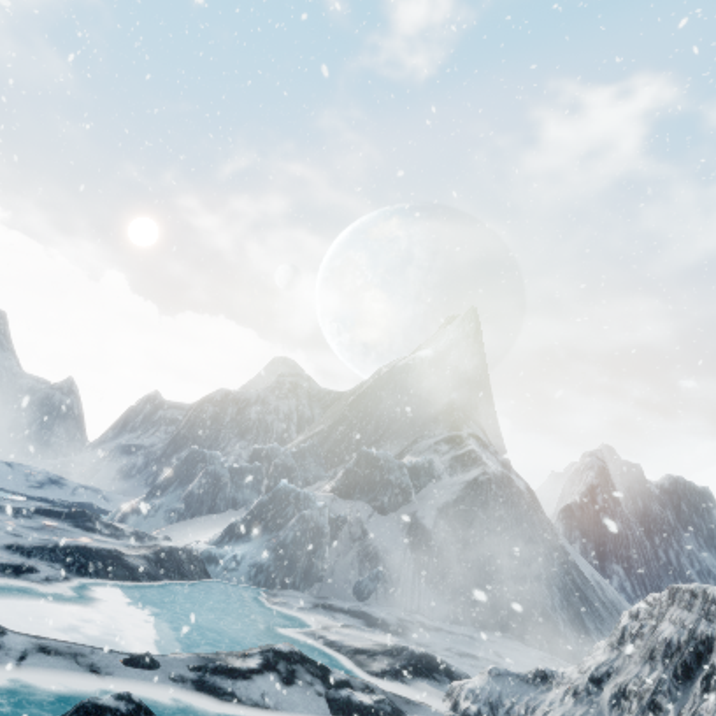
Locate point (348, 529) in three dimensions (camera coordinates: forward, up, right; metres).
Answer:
(39.51, -11.72, -0.80)

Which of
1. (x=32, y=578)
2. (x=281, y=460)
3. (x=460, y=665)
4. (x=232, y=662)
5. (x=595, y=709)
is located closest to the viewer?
(x=232, y=662)

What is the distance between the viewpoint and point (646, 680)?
52.3ft

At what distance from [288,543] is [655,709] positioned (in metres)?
22.8

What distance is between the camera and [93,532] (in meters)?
32.3

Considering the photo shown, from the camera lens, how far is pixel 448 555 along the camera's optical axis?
38358 millimetres

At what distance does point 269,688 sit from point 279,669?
786mm

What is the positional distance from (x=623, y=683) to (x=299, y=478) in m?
40.2

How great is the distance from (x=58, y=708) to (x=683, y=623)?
51.3ft

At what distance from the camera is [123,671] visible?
1219 centimetres

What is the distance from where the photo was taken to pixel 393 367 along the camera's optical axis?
221 feet

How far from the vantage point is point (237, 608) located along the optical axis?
25699mm

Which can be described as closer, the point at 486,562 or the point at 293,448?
the point at 486,562

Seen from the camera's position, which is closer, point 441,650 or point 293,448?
point 441,650

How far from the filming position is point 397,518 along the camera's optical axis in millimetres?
41235

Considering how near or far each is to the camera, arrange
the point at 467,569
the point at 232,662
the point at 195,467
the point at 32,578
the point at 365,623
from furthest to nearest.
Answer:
the point at 195,467 → the point at 467,569 → the point at 365,623 → the point at 32,578 → the point at 232,662

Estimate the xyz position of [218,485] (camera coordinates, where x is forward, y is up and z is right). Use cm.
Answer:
(4770, -1078, -1185)

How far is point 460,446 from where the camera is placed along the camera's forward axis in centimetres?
5138

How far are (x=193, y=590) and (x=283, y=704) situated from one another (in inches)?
618

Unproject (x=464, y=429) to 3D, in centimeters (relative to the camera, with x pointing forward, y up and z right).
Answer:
(5575, -696, 1008)

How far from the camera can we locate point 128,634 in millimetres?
16738

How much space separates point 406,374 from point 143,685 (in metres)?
55.7

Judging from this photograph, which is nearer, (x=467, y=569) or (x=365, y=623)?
(x=365, y=623)
